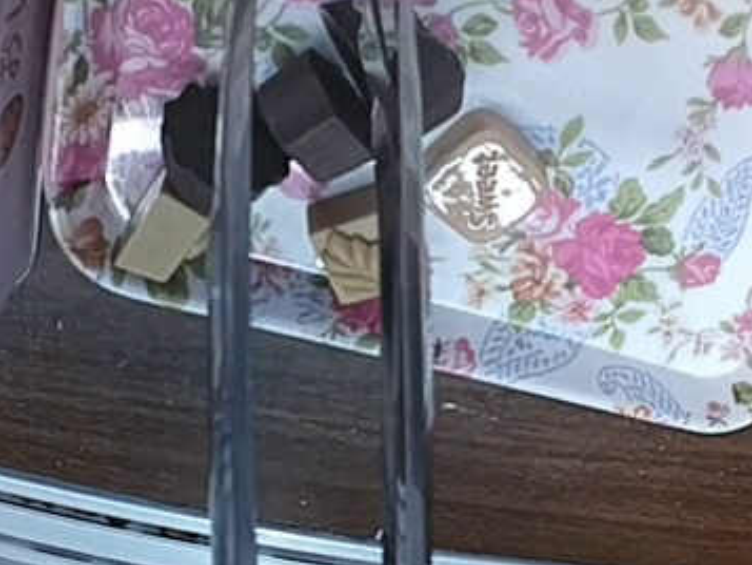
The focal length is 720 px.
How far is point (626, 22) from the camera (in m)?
0.13
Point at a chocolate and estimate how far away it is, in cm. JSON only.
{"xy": [310, 104], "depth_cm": 13.2}
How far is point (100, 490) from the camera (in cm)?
25.3
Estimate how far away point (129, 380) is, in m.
0.22
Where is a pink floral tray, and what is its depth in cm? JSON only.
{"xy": [746, 133], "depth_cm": 14.8}
